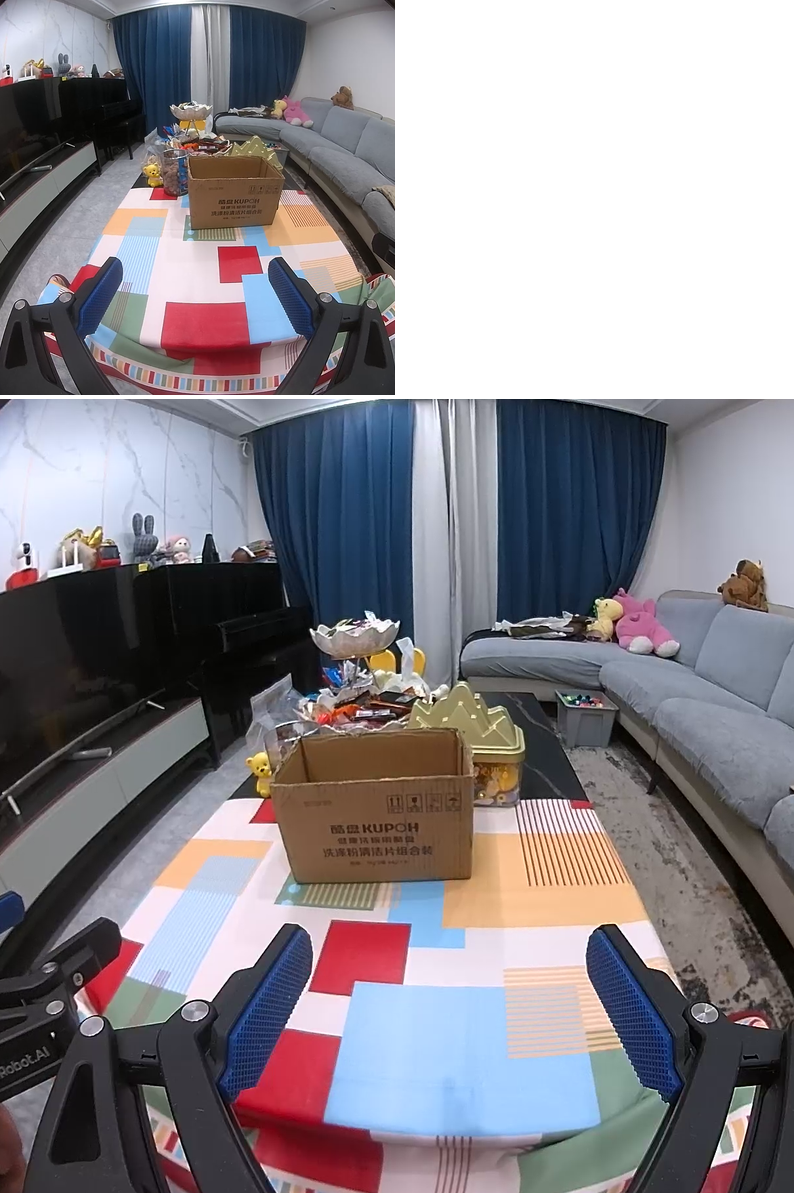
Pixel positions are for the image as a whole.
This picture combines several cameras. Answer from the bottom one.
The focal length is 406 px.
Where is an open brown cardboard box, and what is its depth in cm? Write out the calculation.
Pixel: (378, 816)
Endpoints: (273, 809), (473, 803)
Apparent span = √((473 - 273)² + (809 - 803)²) = 200 px
Actual span ≈ 23.0 cm
Depth = focal length · actual span / apparent span = 406 · 23.0 / 200 = 46.7 cm
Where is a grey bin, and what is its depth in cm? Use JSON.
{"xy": [585, 717], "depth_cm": 180.5}
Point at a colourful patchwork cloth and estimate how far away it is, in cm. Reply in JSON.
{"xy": [562, 862], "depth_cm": 54.1}
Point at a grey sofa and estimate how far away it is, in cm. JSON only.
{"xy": [772, 730], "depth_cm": 100.5}
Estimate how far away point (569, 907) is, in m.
0.47
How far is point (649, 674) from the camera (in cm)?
155.1
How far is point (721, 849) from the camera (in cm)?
115.8
